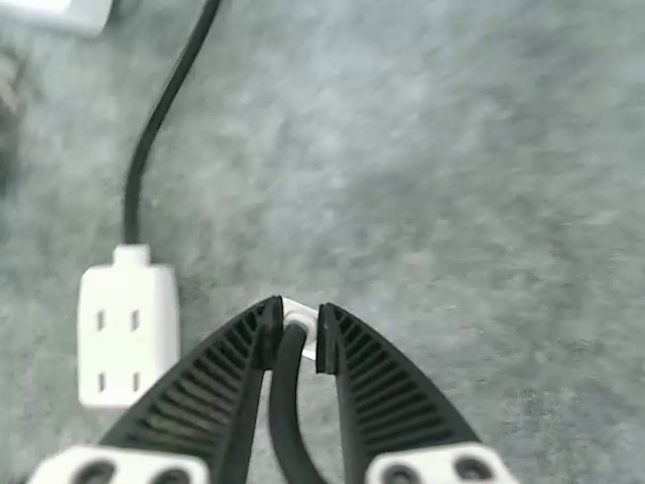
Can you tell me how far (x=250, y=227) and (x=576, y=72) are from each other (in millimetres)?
138

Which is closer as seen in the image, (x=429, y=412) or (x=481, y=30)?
(x=429, y=412)

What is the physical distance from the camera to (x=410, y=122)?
0.174 meters

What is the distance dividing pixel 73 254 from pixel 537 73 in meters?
0.191

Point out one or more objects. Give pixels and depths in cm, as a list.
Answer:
- socket [128, 338]: 16.1 cm

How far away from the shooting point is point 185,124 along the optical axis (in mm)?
173

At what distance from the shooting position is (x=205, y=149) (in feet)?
0.569

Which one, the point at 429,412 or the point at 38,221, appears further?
the point at 38,221

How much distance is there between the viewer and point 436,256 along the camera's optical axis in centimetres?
17.7

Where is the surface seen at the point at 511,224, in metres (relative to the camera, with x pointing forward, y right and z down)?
(0.176, 0.069, -0.007)

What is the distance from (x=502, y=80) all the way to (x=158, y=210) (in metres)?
0.140

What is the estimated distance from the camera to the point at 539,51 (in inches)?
6.79

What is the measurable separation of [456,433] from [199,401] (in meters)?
0.049

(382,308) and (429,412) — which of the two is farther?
(382,308)

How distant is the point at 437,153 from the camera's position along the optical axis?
0.573 ft

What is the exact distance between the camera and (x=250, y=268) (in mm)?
177

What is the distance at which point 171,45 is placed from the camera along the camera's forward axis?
17.1 cm

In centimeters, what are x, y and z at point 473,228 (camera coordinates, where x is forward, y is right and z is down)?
(17.6, 5.4, -0.5)
